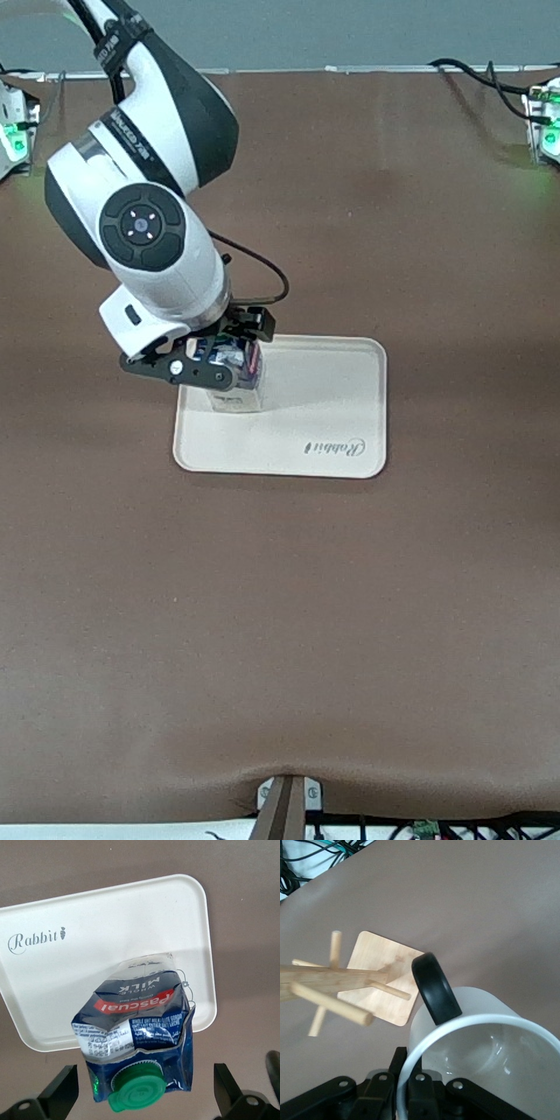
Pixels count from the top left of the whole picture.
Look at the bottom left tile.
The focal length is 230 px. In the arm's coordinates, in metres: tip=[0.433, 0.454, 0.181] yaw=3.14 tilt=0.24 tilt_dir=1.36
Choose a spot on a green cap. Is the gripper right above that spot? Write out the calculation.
Green cap: pixel (137, 1090)
Where the gripper would land: (146, 1067)
Gap right in the picture ≈ -0.001 m
Gap up in the picture ≈ 0.012 m, ignoring height (the point only appears below the landing spot because of the viewpoint)
Picture right, in the arm's axes = (cos(yaw), sin(yaw)) = (cos(3.14), sin(3.14)) = (-1.000, 0.002)
Picture up, in the arm's axes = (-sin(yaw), cos(yaw)) = (-0.002, -1.000)
Move = gap right × picture right + gap up × picture up = -0.001 × (-1.000, 0.002) + 0.012 × (-0.002, -1.000) = (0.001, -0.012) m
Target = tip + move = (0.433, 0.454) + (0.001, -0.012) = (0.434, 0.442) m
Distance to move = √(0.001² + (-0.012)²) = 0.012 m
Lined up (within 0.02 m)? 0.012 < 0.02, so yes
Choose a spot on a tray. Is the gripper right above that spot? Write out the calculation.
Tray: pixel (58, 958)
Where the gripper would land: (146, 1067)
Gap right in the picture ≈ -0.137 m
Gap up in the picture ≈ 0.038 m
Picture right, in the arm's axes = (cos(yaw), sin(yaw)) = (cos(3.14), sin(3.14)) = (-1.000, 0.002)
Picture up, in the arm's axes = (-sin(yaw), cos(yaw)) = (-0.002, -1.000)
Move = gap right × picture right + gap up × picture up = -0.137 × (-1.000, 0.002) + 0.038 × (-0.002, -1.000) = (0.137, -0.038) m
Target = tip + move = (0.433, 0.454) + (0.137, -0.038) = (0.570, 0.416) m
Distance to move = √(0.137² + (-0.038)²) = 0.142 m
Lined up (within 0.02 m)? 0.142 ≥ 0.02, so no
